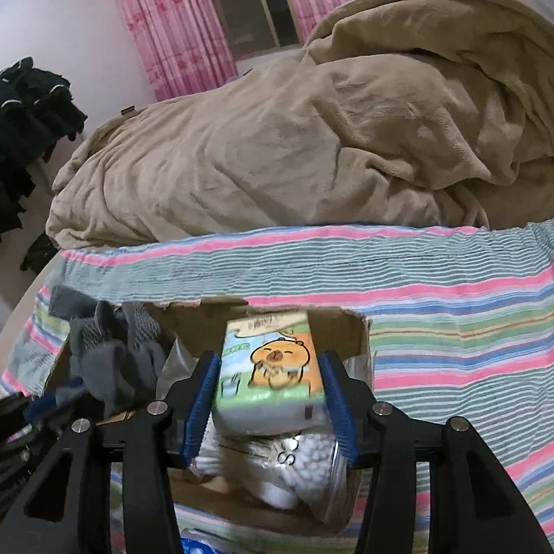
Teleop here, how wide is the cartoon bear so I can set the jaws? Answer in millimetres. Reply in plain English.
Somewhere near 22 millimeters.
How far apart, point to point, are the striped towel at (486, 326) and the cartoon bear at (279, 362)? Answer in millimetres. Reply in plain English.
It comes to 207 millimeters.
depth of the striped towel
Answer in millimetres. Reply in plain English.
The striped towel sits about 185 millimeters away.
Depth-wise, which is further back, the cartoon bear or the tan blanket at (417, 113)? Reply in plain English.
It would be the tan blanket.
